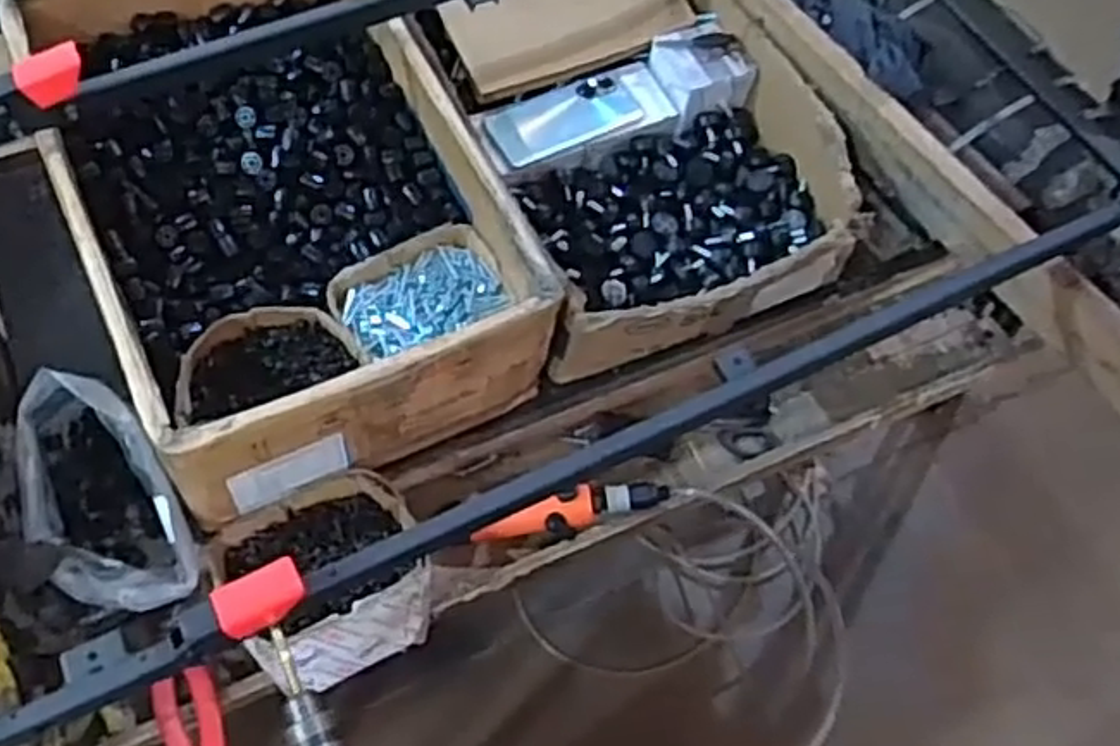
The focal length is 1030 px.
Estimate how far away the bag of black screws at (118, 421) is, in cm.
87.3
